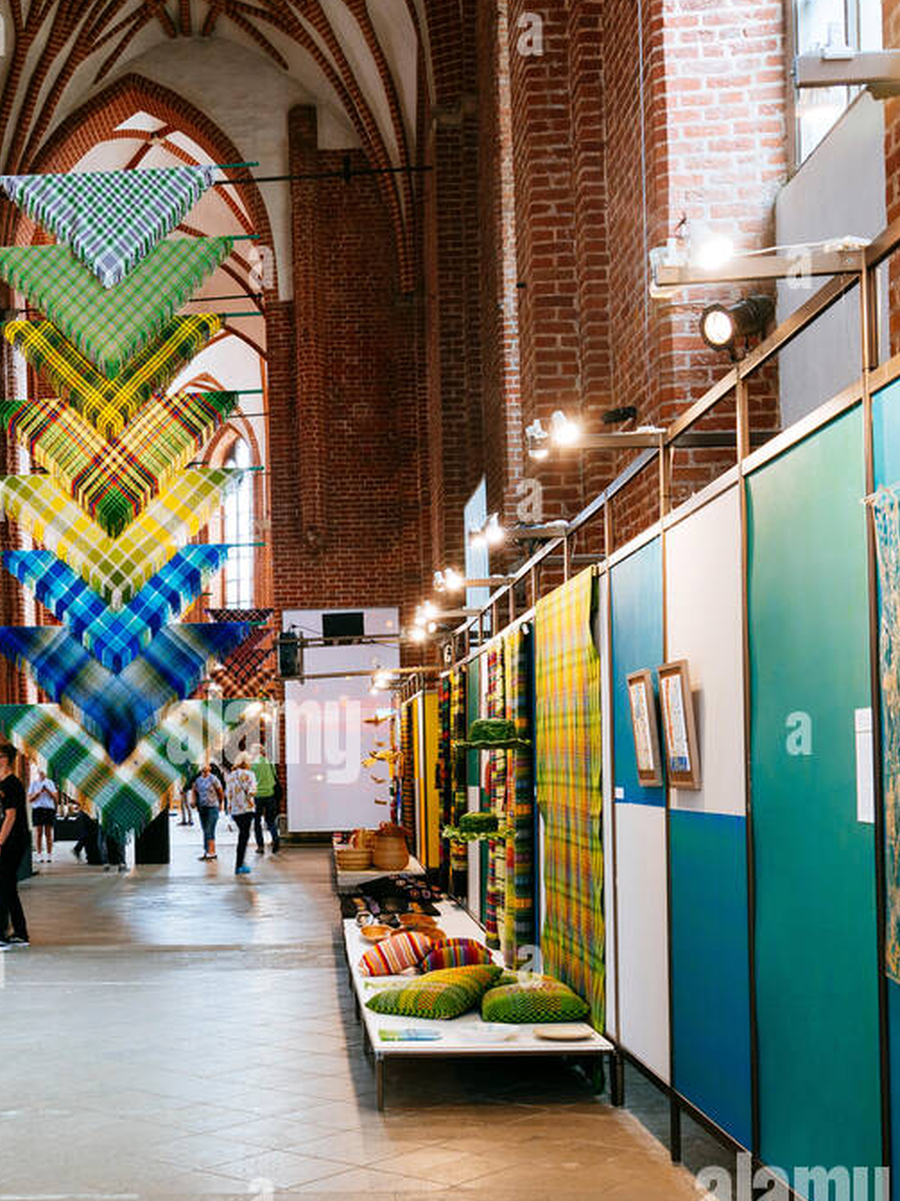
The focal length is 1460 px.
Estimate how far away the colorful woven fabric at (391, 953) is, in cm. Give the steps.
Endpoints: (360, 958), (430, 949)
Physical size ~ 34.1 cm
Size in the image = sqrt((430 - 360)**2 + (958 - 949)**2) = 71 px
Distance from the camera = focal length * physical size / size in the image = 1460 * 34.1 / 71 = 701.2 cm
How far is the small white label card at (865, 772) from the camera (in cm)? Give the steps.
Endpoints: (863, 707), (866, 824)
Physical size ~ 24.7 cm
Size in the image = sqrt((866 - 863)**2 + (824 - 707)**2) = 117 px
Distance from the camera = focal length * physical size / size in the image = 1460 * 24.7 / 117 = 308.2 cm
